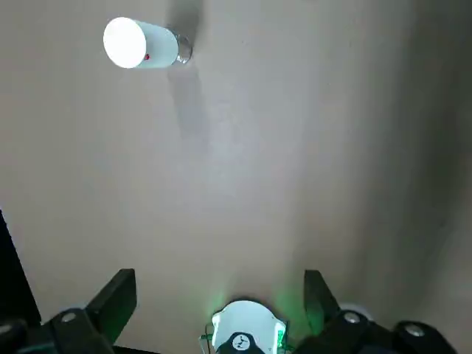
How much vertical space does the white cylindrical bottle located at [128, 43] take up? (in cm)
18.0cm
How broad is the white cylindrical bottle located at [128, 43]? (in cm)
5.8cm
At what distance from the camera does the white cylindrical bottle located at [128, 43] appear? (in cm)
36.0cm
